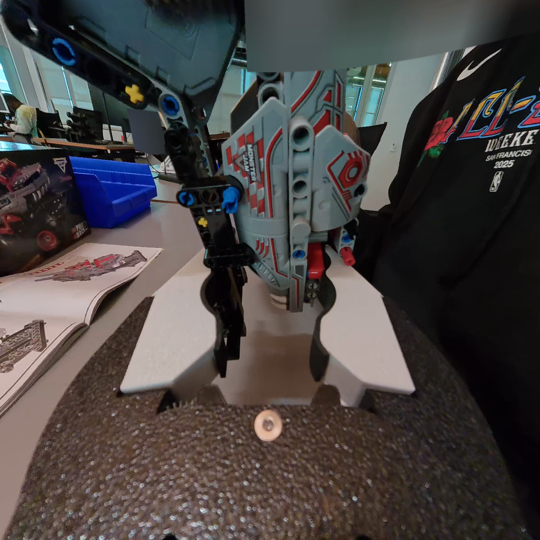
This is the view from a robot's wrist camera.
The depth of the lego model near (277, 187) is 8.4 cm.
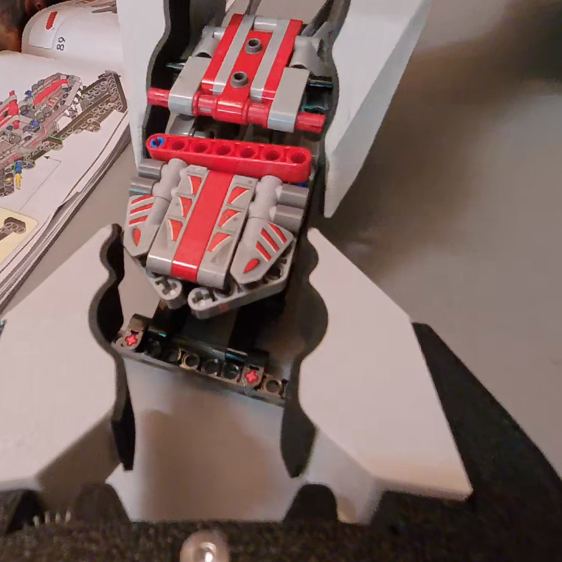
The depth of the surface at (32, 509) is 5.6 cm.
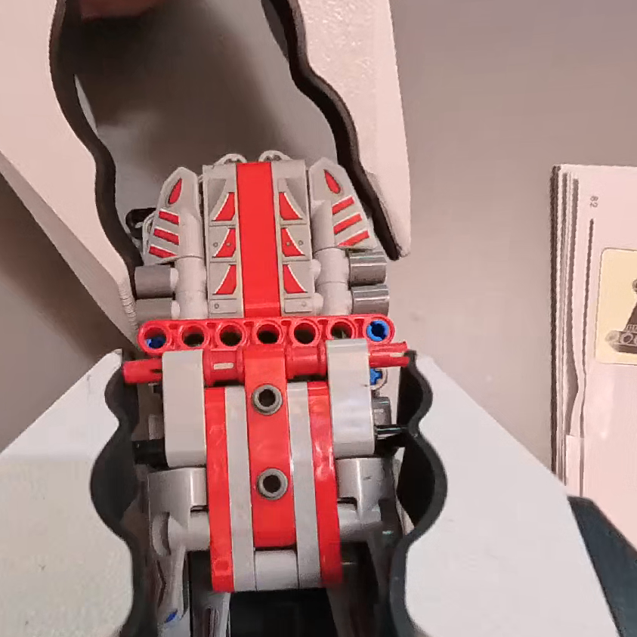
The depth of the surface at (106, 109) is 22.2 cm.
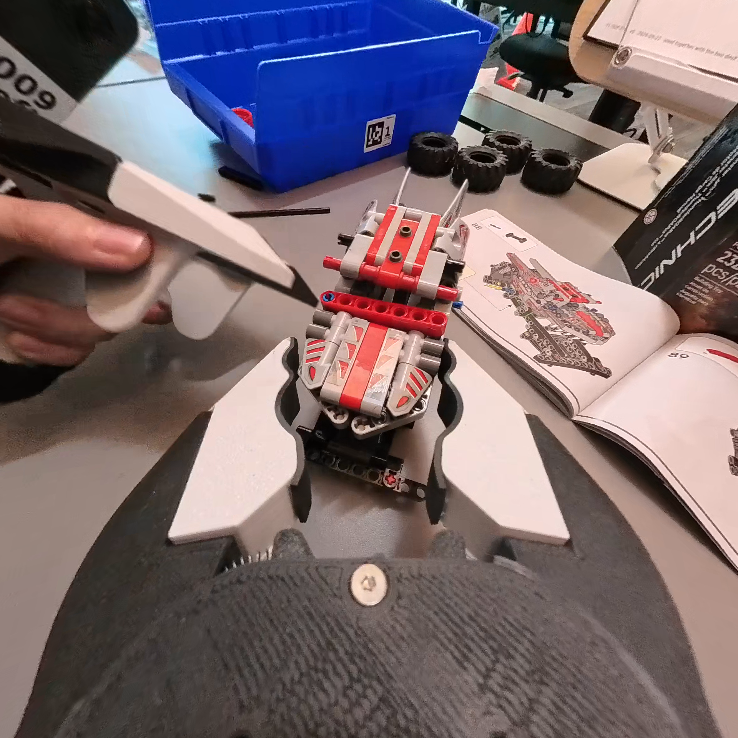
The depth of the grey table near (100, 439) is 17.0 cm.
